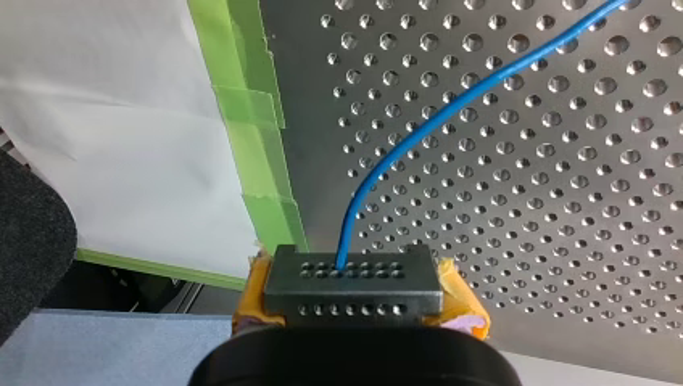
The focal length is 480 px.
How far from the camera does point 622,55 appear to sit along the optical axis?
0.696 feet

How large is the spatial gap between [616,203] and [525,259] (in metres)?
0.072

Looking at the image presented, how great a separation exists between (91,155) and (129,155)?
0.143 ft

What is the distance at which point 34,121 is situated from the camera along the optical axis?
0.392 meters

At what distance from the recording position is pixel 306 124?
0.295 meters

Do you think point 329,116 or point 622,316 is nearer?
point 329,116

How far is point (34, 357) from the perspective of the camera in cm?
52.6

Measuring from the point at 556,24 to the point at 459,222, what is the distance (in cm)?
14.0

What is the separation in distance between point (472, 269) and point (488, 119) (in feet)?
0.434

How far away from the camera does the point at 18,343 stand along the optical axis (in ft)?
1.678

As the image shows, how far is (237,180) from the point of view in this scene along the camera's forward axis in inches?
13.91

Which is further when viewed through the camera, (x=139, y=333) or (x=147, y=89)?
(x=139, y=333)

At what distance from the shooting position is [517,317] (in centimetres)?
37.3

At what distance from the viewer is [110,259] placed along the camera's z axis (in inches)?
20.56

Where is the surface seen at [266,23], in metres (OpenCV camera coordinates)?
(-0.040, -0.095, 0.252)

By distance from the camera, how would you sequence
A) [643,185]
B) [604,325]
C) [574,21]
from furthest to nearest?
[604,325], [643,185], [574,21]

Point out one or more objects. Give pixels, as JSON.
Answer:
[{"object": "blue cable", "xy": [419, 137]}]

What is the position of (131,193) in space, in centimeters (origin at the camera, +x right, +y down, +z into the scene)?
(-18.2, -1.1, 41.7)
